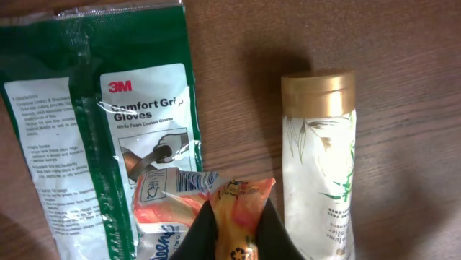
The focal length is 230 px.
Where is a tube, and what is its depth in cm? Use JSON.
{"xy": [318, 91], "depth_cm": 14.4}
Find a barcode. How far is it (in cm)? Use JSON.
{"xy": [191, 180], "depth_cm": 10.2}
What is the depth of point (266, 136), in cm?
19.6
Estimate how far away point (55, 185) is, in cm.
17.3
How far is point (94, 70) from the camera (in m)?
0.16
